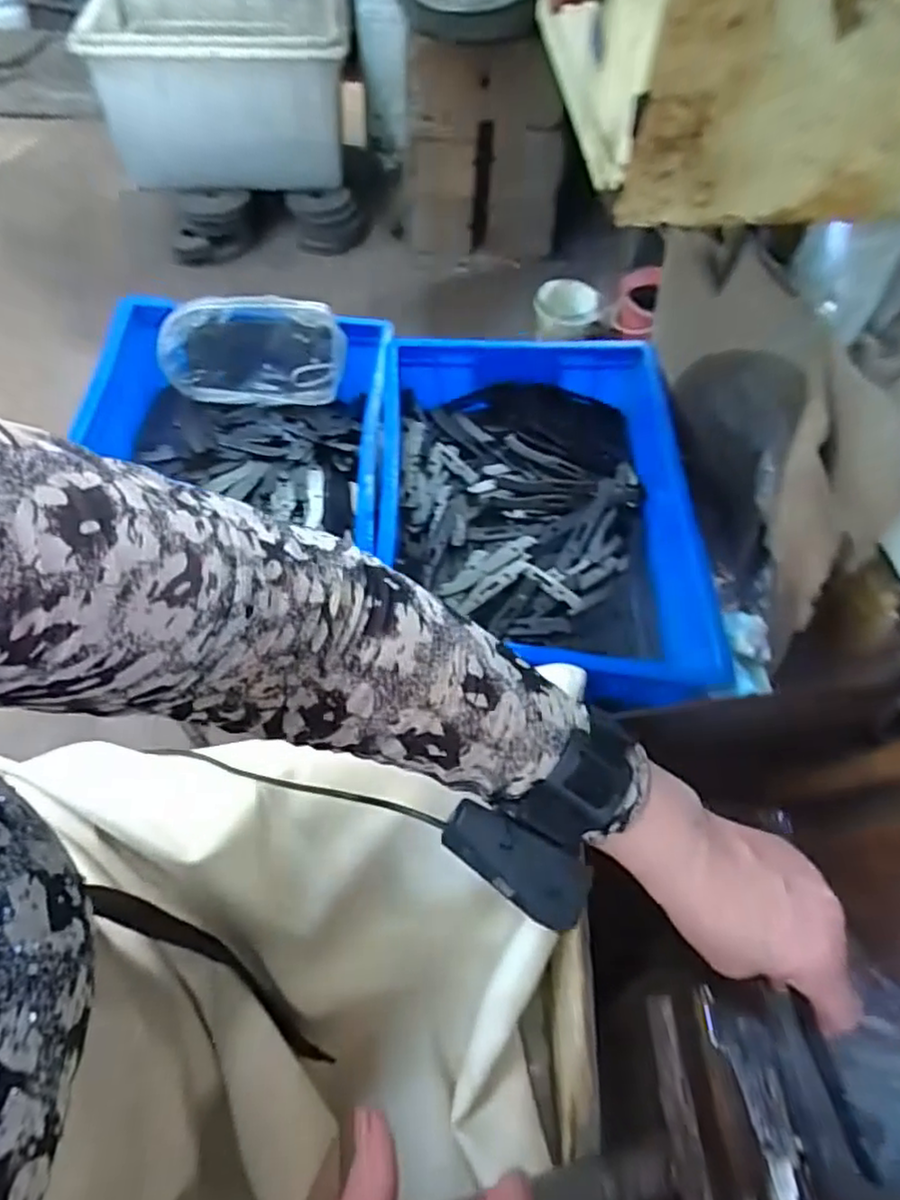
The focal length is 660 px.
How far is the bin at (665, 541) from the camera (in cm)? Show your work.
Endpoints: (603, 341), (606, 706)
True size ≈ 38.0 cm
Size in the image = sqrt((606 - 603)^2 + (706 - 341)^2) = 365 px
Depth = focal length * true size / size in the image = 660 * 38.0 / 365 = 68.7 cm
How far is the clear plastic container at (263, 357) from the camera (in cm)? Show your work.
Endpoints: (156, 350), (346, 350)
True size ≈ 21.7 cm
Size in the image = 346 - 156 = 190 px
Depth = focal length * true size / size in the image = 660 * 21.7 / 190 = 75.4 cm
